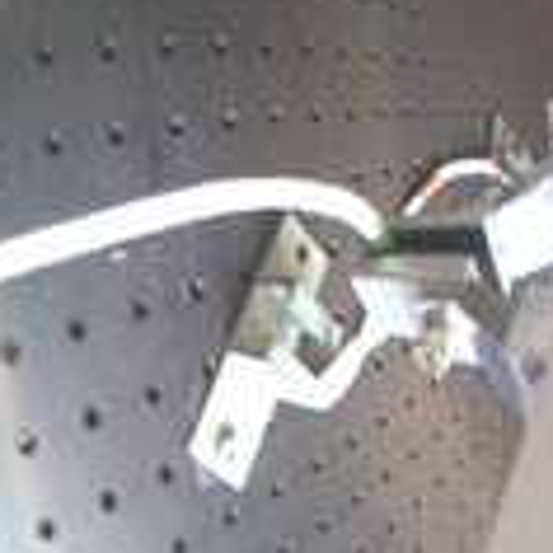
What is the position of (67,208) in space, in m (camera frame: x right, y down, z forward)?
(-0.072, -0.018, 0.163)

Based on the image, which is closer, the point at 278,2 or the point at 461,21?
the point at 278,2

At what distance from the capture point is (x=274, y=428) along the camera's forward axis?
21.6 cm

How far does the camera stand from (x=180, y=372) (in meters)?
0.19

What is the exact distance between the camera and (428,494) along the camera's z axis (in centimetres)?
28.9

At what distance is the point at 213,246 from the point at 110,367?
0.06 meters

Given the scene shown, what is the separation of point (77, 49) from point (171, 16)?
0.04m

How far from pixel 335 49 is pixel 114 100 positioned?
11.8cm

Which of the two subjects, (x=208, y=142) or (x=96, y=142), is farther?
(x=208, y=142)

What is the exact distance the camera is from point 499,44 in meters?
0.36

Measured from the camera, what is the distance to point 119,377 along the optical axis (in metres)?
0.17

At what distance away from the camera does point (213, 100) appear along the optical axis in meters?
0.20

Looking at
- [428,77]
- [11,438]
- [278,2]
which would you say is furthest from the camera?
[428,77]

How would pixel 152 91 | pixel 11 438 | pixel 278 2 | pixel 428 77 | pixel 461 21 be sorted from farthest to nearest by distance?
1. pixel 461 21
2. pixel 428 77
3. pixel 278 2
4. pixel 152 91
5. pixel 11 438

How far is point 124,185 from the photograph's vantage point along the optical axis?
17.5cm

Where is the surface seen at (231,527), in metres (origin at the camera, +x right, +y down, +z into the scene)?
(-0.019, 0.080, 0.202)

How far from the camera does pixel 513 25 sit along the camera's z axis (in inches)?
14.77

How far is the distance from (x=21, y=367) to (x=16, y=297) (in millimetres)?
18

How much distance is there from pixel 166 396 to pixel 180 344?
0.052ft

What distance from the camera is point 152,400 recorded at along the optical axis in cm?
18.4

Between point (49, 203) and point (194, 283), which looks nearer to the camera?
point (49, 203)

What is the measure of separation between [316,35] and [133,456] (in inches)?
6.59

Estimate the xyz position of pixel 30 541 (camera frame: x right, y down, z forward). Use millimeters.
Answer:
(-85, 69, 151)
